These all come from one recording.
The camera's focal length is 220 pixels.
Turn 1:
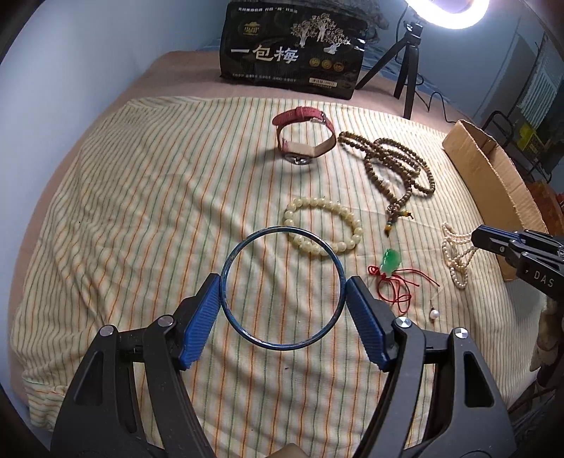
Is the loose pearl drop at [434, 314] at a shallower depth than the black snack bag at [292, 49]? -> Yes
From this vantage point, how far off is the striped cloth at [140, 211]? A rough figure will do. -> 16 centimeters from the camera.
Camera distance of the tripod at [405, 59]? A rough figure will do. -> Estimated at 29 centimeters.
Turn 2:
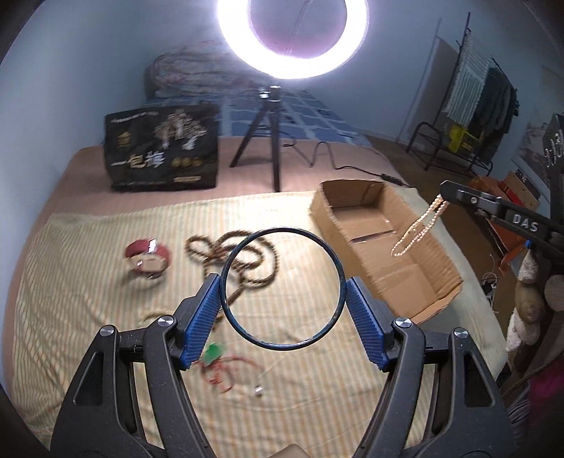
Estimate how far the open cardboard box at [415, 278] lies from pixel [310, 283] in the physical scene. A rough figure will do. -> They're about 19 centimeters apart.
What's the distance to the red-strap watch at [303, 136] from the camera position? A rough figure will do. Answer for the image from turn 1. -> I'd estimate 24 centimeters.
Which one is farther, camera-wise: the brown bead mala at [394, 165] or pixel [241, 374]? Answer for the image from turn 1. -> Looks like the brown bead mala at [394, 165].
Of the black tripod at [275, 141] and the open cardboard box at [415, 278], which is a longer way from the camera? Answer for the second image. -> The black tripod.
